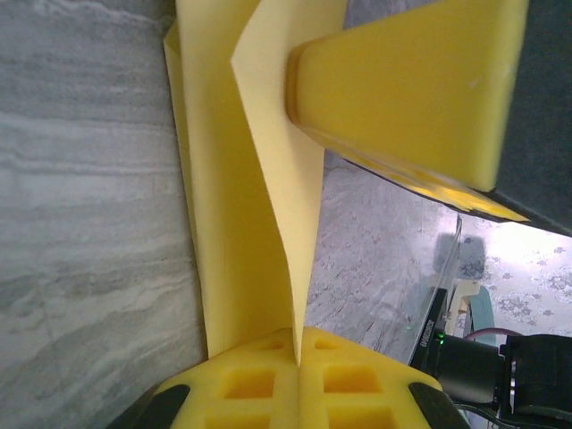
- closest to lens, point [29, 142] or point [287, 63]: point [29, 142]
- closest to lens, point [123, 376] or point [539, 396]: point [123, 376]
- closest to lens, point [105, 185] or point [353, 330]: point [105, 185]
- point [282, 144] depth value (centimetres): 7
